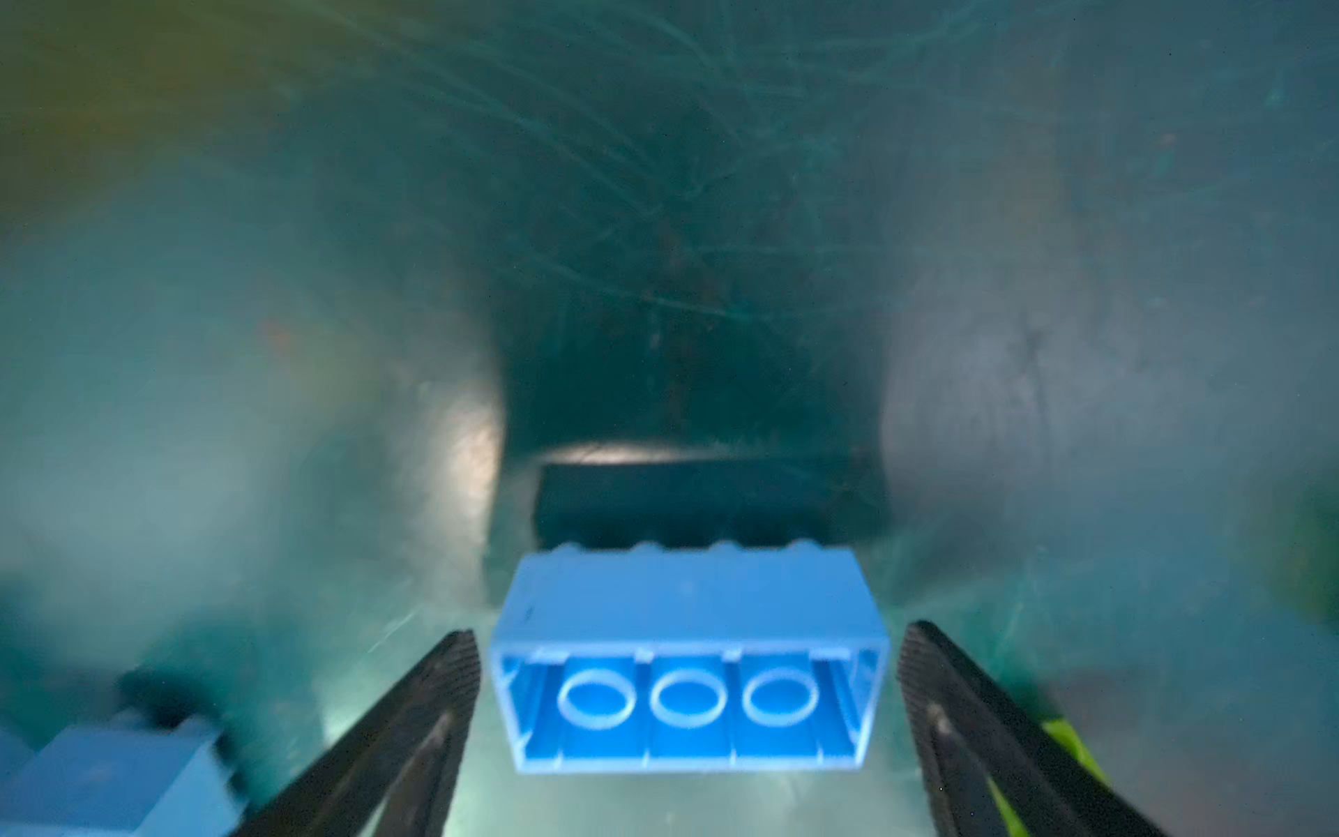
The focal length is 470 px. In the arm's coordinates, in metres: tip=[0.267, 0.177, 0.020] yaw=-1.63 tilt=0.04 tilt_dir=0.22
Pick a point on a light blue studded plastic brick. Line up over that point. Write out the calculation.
Light blue studded plastic brick: at (689, 616)
Where the gripper would land: (666, 657)
Error right in the image: about 0.004 m
Error up in the image: about 0.021 m
Image right, in the arm's axes = (cos(yaw), sin(yaw)) = (cos(-1.63), sin(-1.63)) = (-0.059, -0.998)
Image up, in the arm's axes = (-sin(yaw), cos(yaw)) = (0.998, -0.059)
Move = error right * image right + error up * image up = 0.004 * (-0.059, -0.998) + 0.021 * (0.998, -0.059) = (0.021, -0.005) m
Goal = tip + move = (0.267, 0.177) + (0.021, -0.005) = (0.288, 0.172) m
Distance to move = sqrt(0.021^2 + (-0.005)^2) = 0.022 m
Lined up before the move (within 0.02 m)? 0.022 >= 0.02, so no
